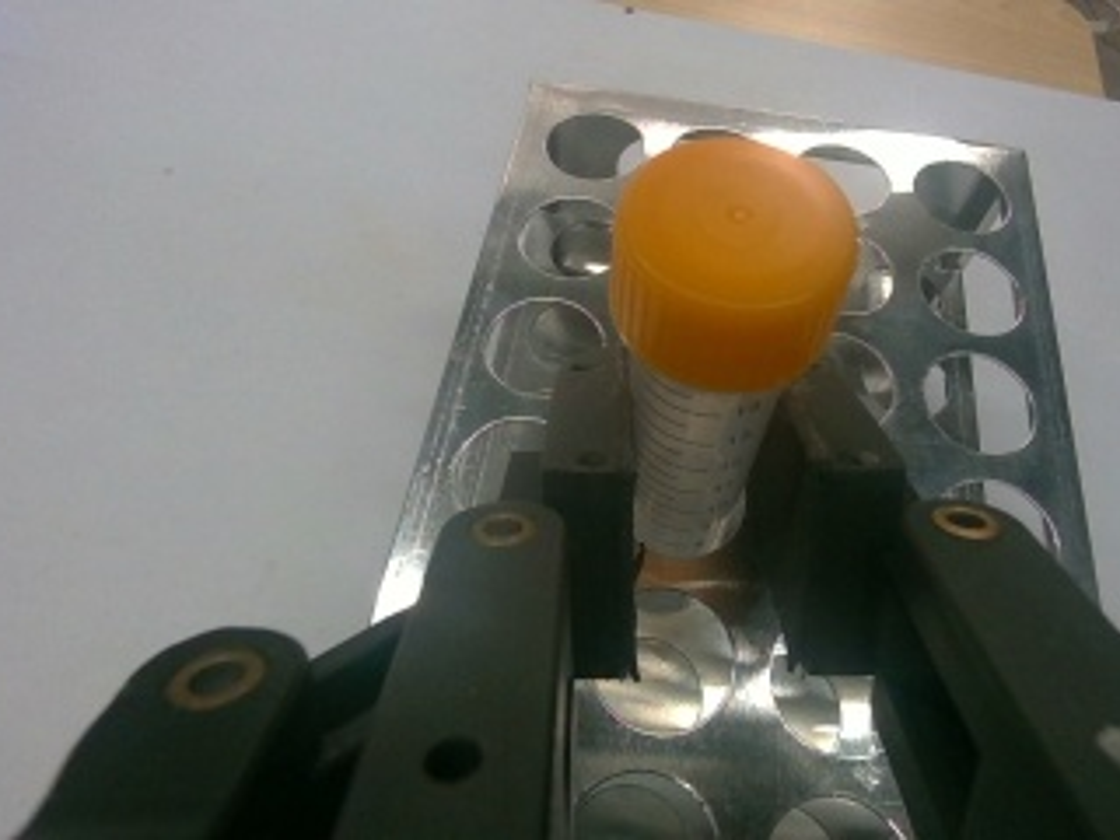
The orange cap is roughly nineteen millimetres across.
